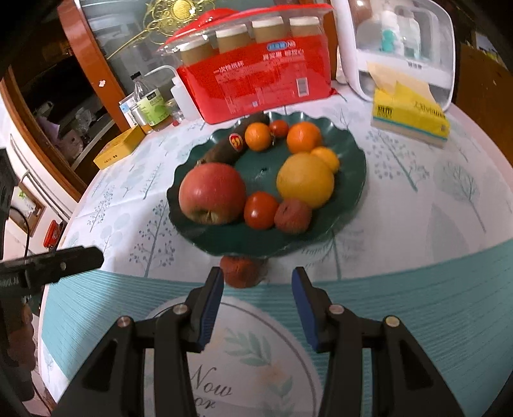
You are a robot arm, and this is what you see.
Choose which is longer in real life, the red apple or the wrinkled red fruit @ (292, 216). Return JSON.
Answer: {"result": "red apple"}
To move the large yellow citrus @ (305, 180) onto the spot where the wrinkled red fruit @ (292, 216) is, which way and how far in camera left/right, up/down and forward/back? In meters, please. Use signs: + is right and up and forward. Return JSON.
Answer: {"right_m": -0.012, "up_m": -0.030, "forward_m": -0.006}
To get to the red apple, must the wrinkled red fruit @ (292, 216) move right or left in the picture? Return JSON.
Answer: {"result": "left"}
